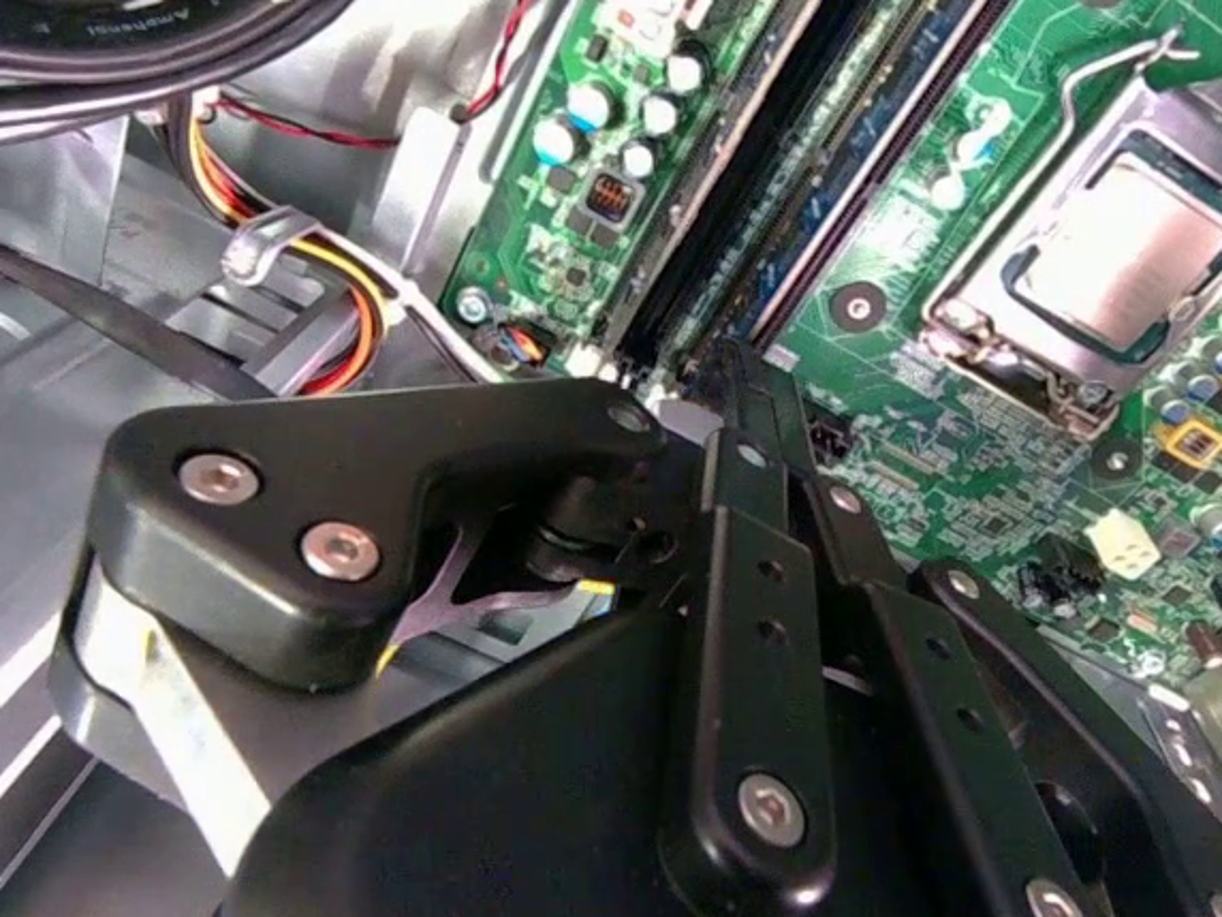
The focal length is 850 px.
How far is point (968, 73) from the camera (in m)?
0.158
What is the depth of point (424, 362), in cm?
21.0
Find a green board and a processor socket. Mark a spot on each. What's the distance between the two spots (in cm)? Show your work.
Green board: at (547, 270), depth ≈ 18.5 cm
Processor socket: at (1118, 242), depth ≈ 16.8 cm
Offset across the image ≈ 11.7 cm
Depth offset = 18.5 - 16.8 = 1.7 cm
Straight-line distance = √(offset across the image² + depth offset²) = √(11.7² + 1.7²) = 11.8 cm
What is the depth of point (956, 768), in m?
0.078
